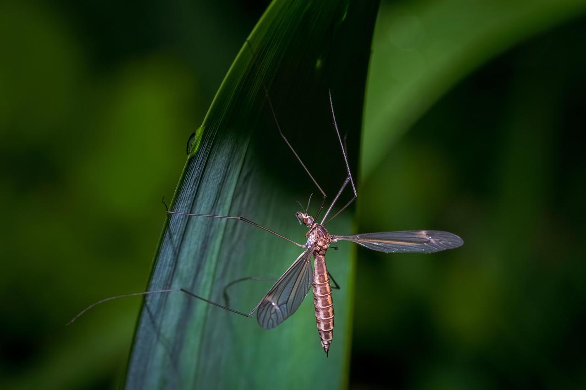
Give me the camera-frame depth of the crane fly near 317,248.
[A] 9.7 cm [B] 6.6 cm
B
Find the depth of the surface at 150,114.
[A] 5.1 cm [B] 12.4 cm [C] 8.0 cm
C
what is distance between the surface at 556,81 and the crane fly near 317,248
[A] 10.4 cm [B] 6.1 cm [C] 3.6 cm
B
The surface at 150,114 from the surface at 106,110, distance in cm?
0.7 cm
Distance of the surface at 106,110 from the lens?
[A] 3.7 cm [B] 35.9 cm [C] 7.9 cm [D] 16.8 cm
C
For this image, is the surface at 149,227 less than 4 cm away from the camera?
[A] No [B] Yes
A
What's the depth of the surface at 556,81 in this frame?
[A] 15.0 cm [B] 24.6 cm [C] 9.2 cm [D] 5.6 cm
C
